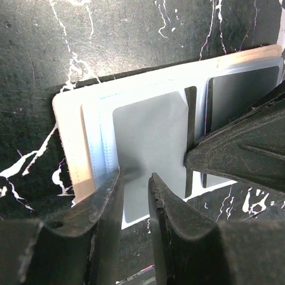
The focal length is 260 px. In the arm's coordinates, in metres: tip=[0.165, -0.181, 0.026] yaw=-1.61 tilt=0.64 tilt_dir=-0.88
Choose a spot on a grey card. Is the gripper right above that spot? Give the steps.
Grey card: pixel (150, 143)
Spot straight below the gripper: (128, 169)
Gap right in the image ≈ 0.014 m
Gap up in the image ≈ 0.014 m
Image right, in the arm's axes = (cos(yaw), sin(yaw)) = (cos(-1.61), sin(-1.61)) = (-0.039, -0.999)
Image up, in the arm's axes = (-sin(yaw), cos(yaw)) = (0.999, -0.039)
Move = gap right × image right + gap up × image up = 0.014 × (-0.039, -0.999) + 0.014 × (0.999, -0.039) = (0.013, -0.015) m
Goal = tip + move = (0.165, -0.181) + (0.013, -0.015) = (0.178, -0.196) m
Length of the move = √(0.013² + (-0.015)²) = 0.01985 m
Lined up (within 0.02 m)? 0.01985 < 0.02, so yes
